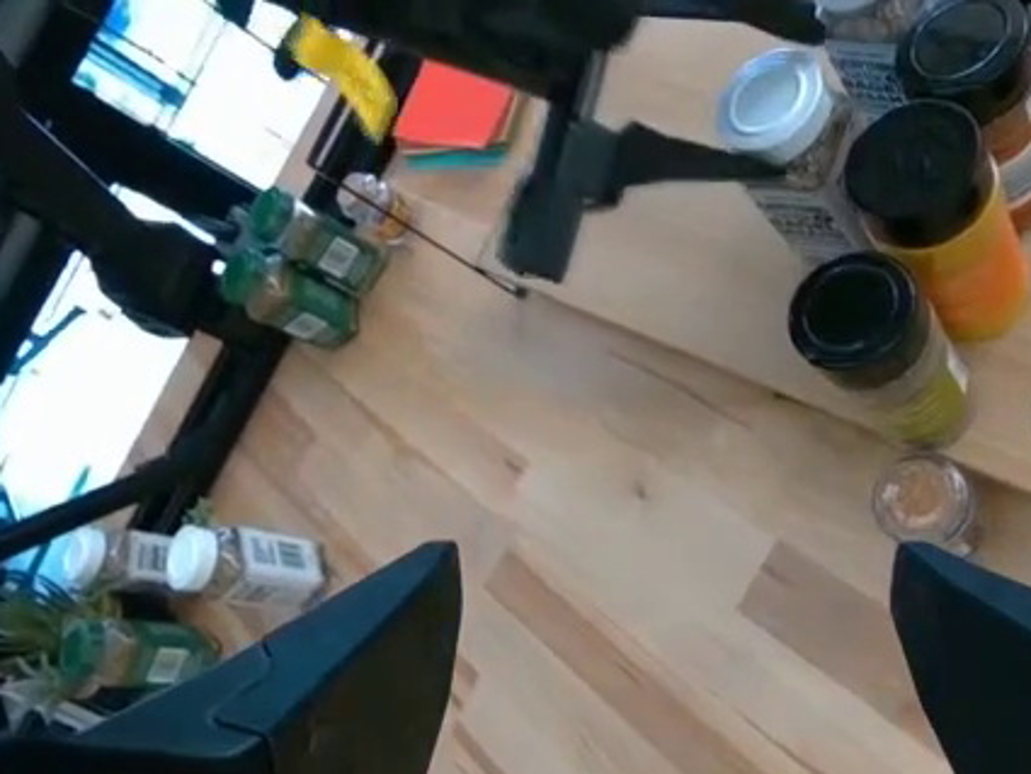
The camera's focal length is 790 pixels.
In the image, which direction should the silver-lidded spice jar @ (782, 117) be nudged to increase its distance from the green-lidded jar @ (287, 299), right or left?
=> Right.
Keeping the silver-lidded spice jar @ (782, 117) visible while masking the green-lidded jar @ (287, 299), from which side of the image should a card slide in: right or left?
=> Left.
